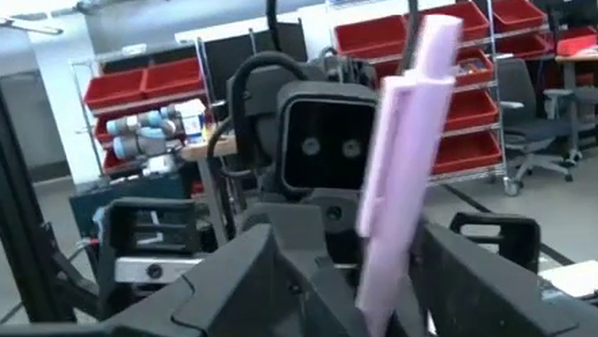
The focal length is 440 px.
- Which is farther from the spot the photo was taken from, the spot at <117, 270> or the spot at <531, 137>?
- the spot at <531, 137>
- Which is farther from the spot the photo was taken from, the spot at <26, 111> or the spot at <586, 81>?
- the spot at <26, 111>
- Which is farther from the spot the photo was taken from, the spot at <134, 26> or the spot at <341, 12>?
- the spot at <134, 26>
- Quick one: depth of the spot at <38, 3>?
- 4.65 meters
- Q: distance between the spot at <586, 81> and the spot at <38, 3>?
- 5.46 meters
